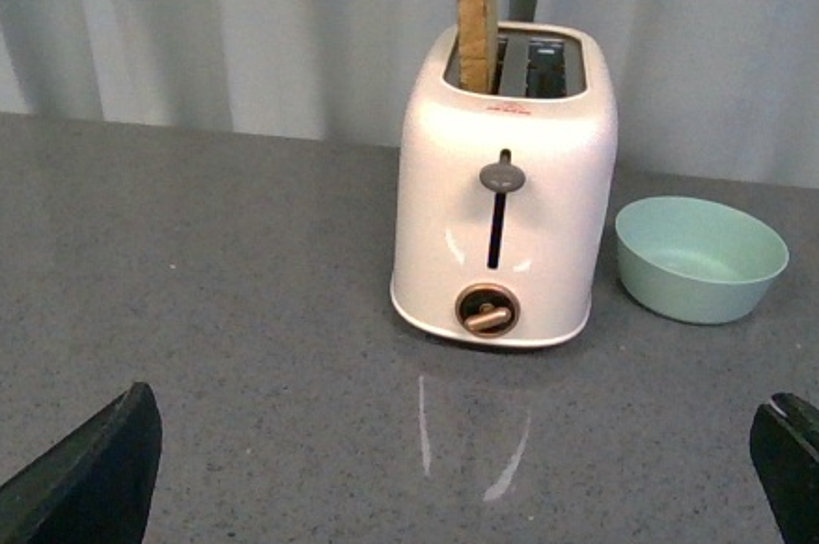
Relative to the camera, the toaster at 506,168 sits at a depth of 389 mm.
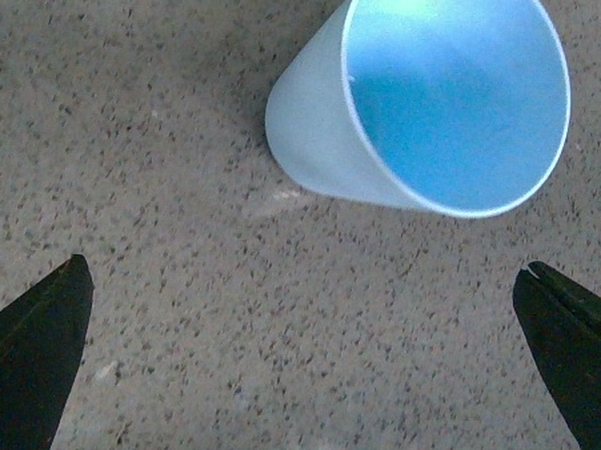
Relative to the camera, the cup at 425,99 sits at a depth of 194 mm.
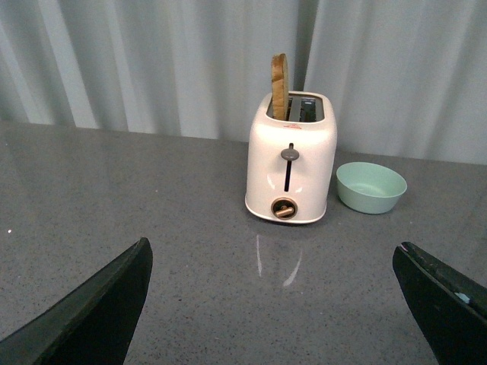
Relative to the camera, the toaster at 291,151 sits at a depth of 392 mm.
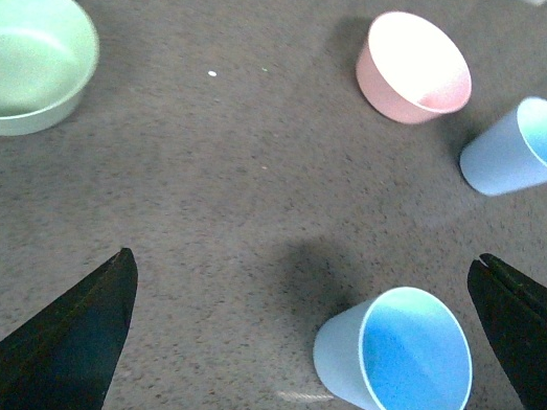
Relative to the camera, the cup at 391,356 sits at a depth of 287 mm.
